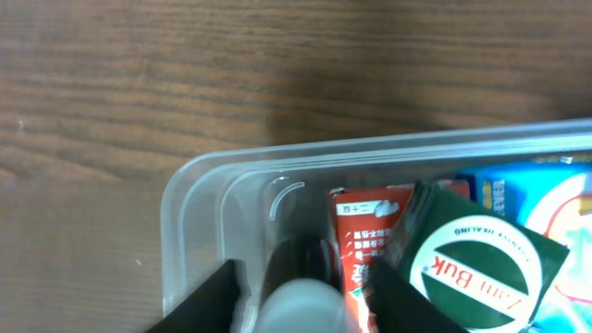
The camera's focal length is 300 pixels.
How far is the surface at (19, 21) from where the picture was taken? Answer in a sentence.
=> The estimated depth of the surface at (19, 21) from the camera is 8.0 inches.
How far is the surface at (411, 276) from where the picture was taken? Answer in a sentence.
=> The estimated depth of the surface at (411, 276) from the camera is 4.7 inches.
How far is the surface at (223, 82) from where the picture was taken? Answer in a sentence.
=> The estimated depth of the surface at (223, 82) from the camera is 7.6 inches.
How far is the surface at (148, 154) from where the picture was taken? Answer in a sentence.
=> The estimated depth of the surface at (148, 154) from the camera is 7.7 inches.
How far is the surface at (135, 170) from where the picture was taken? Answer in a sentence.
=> The estimated depth of the surface at (135, 170) from the camera is 7.8 inches.
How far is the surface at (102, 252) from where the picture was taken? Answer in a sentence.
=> The estimated depth of the surface at (102, 252) from the camera is 7.8 inches.
